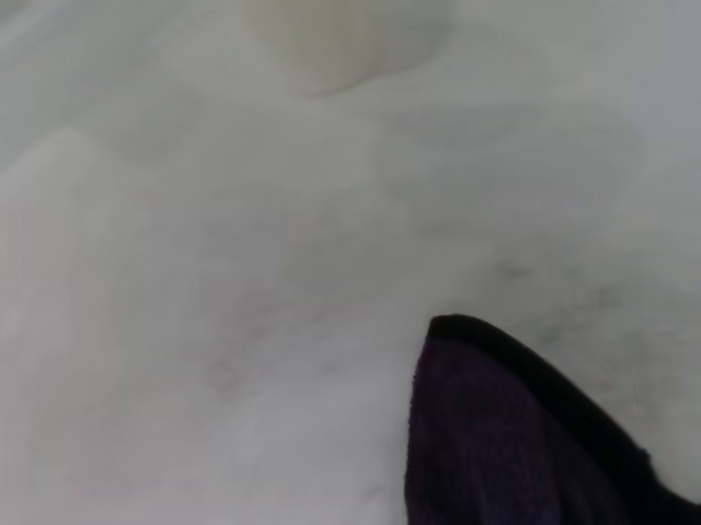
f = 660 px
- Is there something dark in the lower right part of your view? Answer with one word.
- Yes
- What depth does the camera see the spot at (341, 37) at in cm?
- The camera is 34.0 cm from the spot at (341, 37).
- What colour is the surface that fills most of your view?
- The surface is a pale grey.
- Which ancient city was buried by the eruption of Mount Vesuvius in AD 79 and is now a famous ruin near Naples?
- Pompeii
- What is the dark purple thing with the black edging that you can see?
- A piece of fabric
